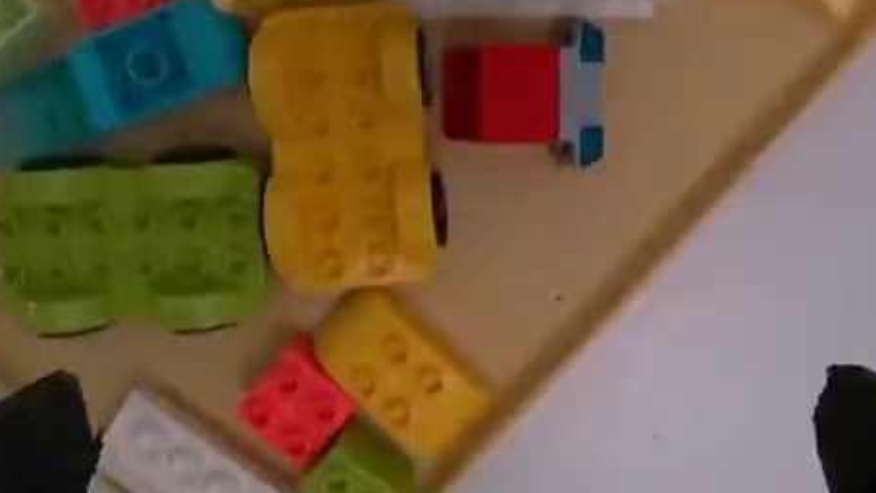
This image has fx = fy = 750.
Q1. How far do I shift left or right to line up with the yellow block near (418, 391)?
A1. Something like 0.013 metres to the left.

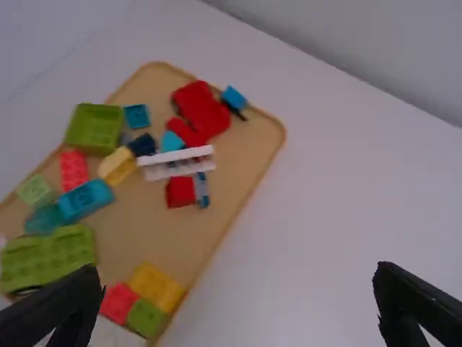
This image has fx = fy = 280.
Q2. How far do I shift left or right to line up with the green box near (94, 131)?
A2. Something like 0.191 metres to the left.

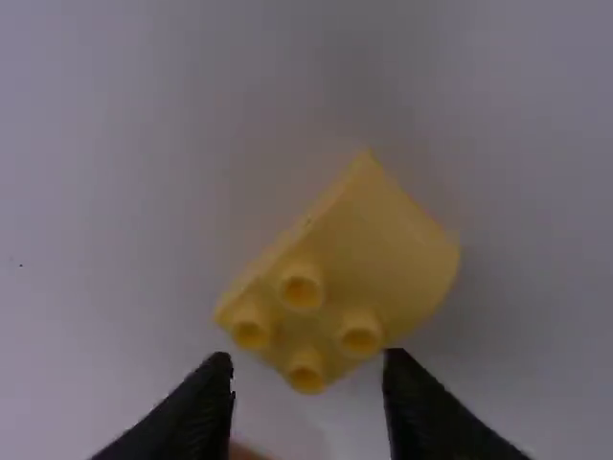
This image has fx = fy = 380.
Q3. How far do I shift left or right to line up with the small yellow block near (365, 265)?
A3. Something like 0.011 metres to the right.

